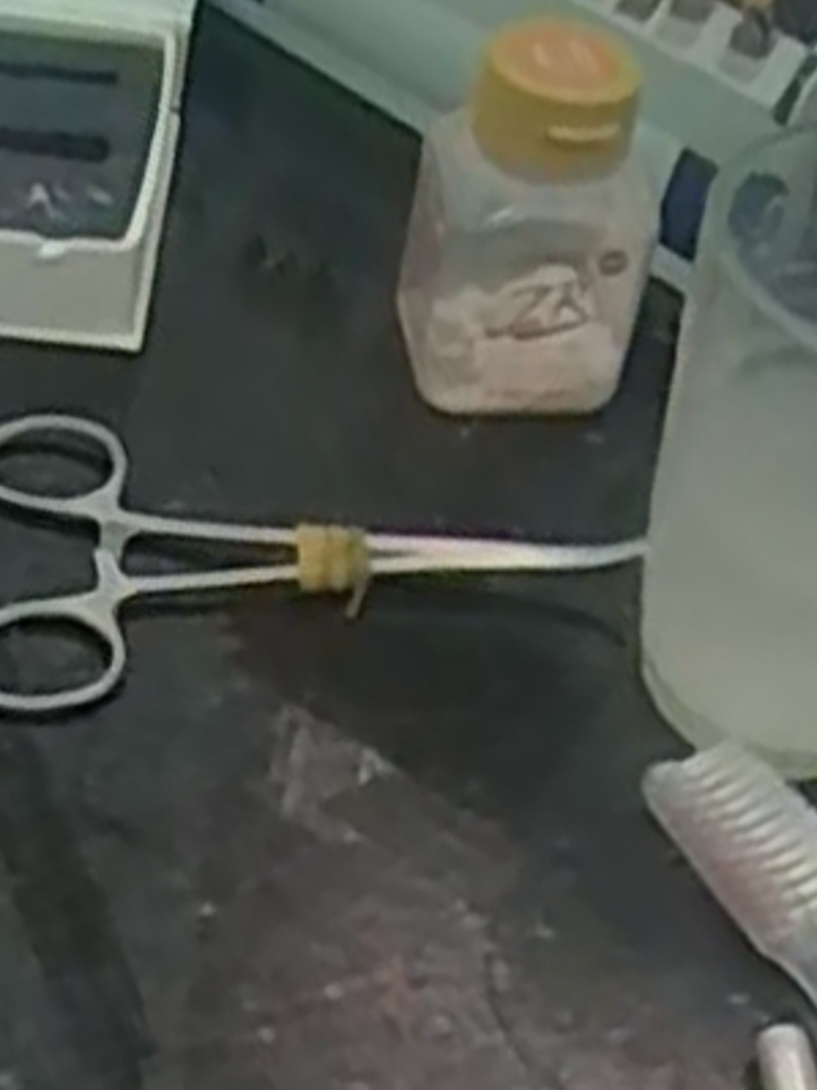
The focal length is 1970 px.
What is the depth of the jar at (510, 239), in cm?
37.6
